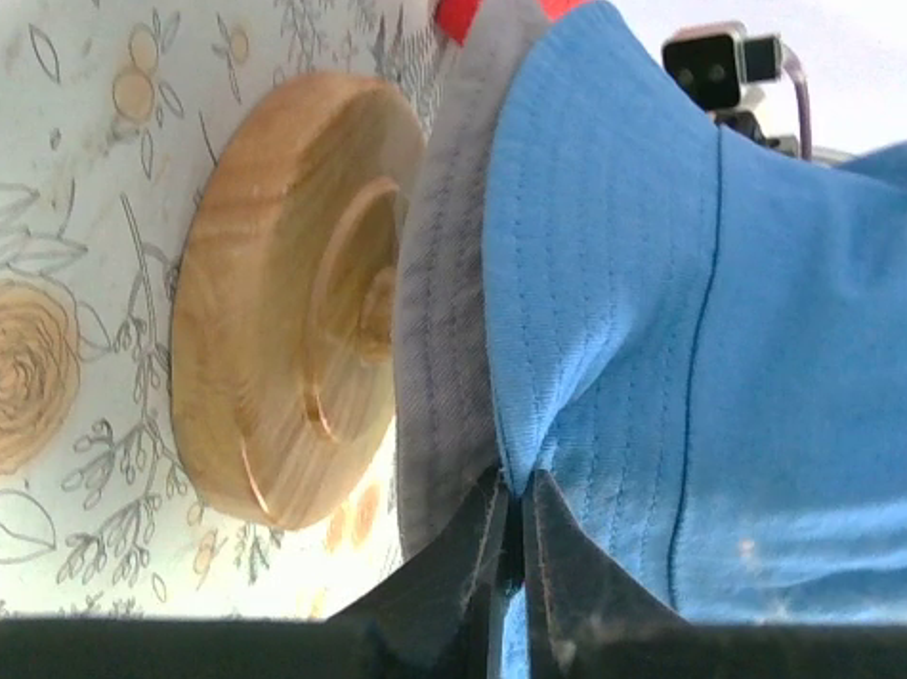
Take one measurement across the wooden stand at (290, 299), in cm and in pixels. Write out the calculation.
Real size ≈ 13.4 cm
Opposite edges: (265, 520), (316, 75)
Size in pixels = √((316 − 265)² + (520 − 75)²) = 448 px
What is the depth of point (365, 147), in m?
0.228
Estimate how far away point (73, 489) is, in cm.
16.7
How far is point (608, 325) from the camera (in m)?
0.148
